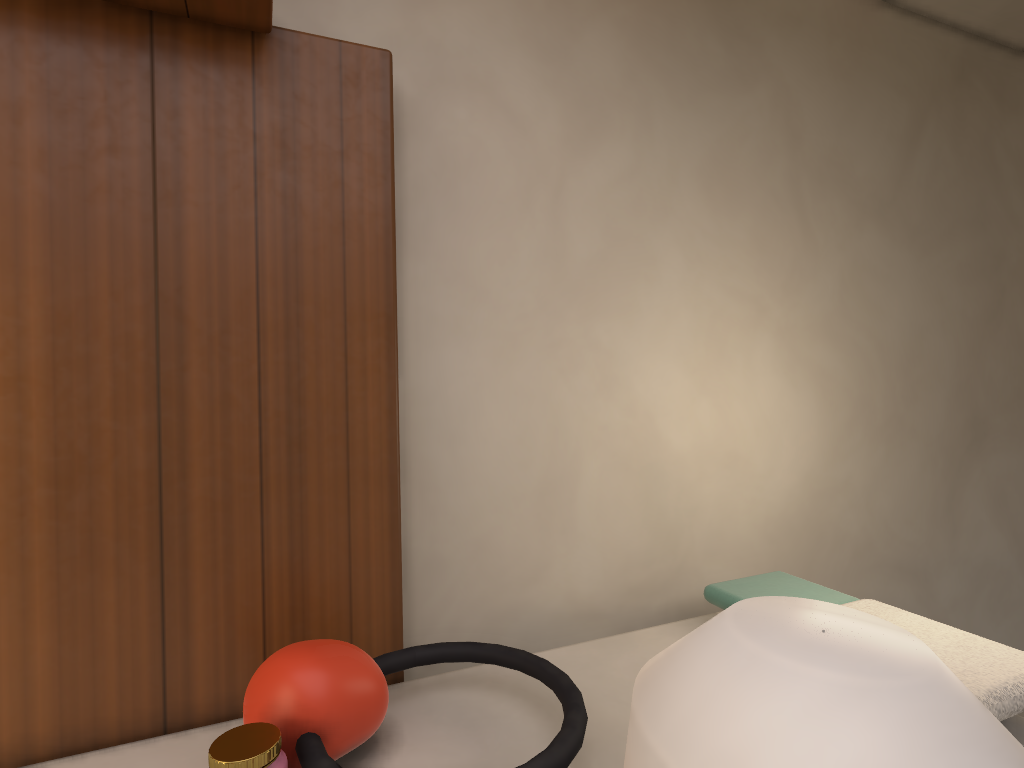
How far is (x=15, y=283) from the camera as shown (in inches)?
32.37

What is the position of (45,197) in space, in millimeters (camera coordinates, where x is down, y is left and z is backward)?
(-267, 669, -836)

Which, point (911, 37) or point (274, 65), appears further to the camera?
point (911, 37)

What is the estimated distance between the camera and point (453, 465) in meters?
1.181

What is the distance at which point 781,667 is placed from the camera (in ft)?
1.489

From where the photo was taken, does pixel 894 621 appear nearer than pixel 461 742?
No

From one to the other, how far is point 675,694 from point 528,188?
3.355ft

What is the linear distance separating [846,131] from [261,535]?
1.795m

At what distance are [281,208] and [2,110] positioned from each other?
37.6 cm

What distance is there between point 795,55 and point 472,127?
0.984 meters

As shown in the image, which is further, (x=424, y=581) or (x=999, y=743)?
(x=424, y=581)

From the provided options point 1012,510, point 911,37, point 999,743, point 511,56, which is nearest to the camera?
point 999,743

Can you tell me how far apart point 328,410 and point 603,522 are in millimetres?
671

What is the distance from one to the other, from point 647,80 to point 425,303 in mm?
772

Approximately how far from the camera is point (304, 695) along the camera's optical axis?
0.750 meters

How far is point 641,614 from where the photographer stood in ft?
4.463

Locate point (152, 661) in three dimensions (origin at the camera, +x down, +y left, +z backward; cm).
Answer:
(42.1, 54.6, -88.6)

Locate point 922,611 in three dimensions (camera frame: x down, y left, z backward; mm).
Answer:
(689, -1242, -1766)

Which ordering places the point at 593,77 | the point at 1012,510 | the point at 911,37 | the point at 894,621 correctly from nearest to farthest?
the point at 894,621 → the point at 593,77 → the point at 911,37 → the point at 1012,510

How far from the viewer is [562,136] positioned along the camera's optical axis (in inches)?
50.54

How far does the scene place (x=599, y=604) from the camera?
1.315 m

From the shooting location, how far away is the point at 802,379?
5.153 ft

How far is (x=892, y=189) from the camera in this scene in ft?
5.645
